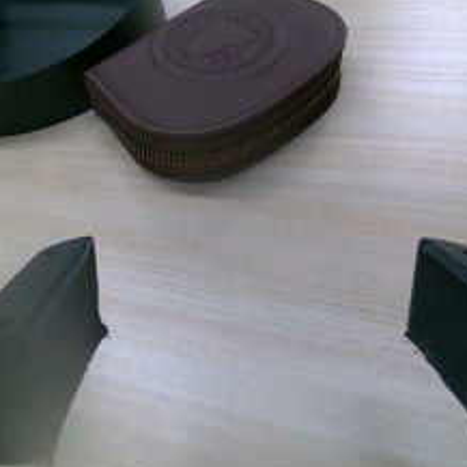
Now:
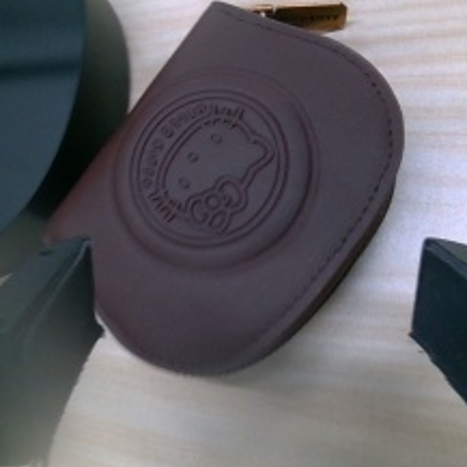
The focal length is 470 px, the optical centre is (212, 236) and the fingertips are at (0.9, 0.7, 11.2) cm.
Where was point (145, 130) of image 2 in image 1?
[179, 22]
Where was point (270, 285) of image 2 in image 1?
[251, 92]
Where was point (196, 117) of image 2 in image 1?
[216, 19]
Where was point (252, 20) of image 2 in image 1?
out of view
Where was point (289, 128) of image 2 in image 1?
[276, 26]
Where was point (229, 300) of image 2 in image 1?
[221, 98]
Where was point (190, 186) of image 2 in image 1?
[204, 47]
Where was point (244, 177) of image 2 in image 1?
[242, 44]
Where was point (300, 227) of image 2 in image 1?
[275, 67]
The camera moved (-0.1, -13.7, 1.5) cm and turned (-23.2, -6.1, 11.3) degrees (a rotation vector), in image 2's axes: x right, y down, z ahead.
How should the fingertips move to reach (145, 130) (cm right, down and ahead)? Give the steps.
Same point in image 1: (179, 22)
Lens distortion: small
Corrected for the turn = (179, 22) rotated by (23.2, 6.1, -11.3) degrees = (149, -264)
Parallax in y = -264 - 130 = -394 px
Pixels from centre = -264 - 236 = -500 px
Depth = (focal length × move down - pixels from centre × move ahead) / parallax = (470 × (-13.7) - (-500) × 1.5) / (-394) = (-6439 - (-750)) / (-394) = -5689 / (-394) = 14.4 cm
Right of the camera = (x - centre x) × depth / focal length = (145 - 212) × 14.4 / 470 = -2.1 cm
Down from the camera = (y - centre y) × depth / focal length = (130 - 236) × 14.4 / 470 = -3.2 cm
Offset = (right, down, depth) - fingertips = (-2.1, -3.2, 14.4) - (0.9, 0.7, 11.2) = (-3.0, -3.9, 3.2) cm
Between the fingers? no
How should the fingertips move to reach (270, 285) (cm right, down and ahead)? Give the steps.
Same point in image 1: (251, 92)
Lens distortion: small
Corrected for the turn = (251, 92) rotated by (23.2, 6.1, -11.3) degrees = (260, -177)
Parallax in y = -177 - 285 = -462 px
Pixels from centre = -177 - 236 = -413 px
Depth = (focal length × move down - pixels from centre × move ahead) / parallax = (470 × (-13.7) - (-413) × 1.5) / (-462) = (-6439 - (-619.5)) / (-462) = -5819.5 / (-462) = 12.6 cm
Right of the camera = (x - centre x) × depth / focal length = (270 - 212) × 12.6 / 470 = 1.6 cm
Down from the camera = (y - centre y) × depth / focal length = (285 - 236) × 12.6 / 470 = 1.3 cm
Offset = (right, down, depth) - fingertips = (1.6, 1.3, 12.6) - (0.9, 0.7, 11.2) = (0.7, 0.6, 1.4) cm
Between the fingers? maybe
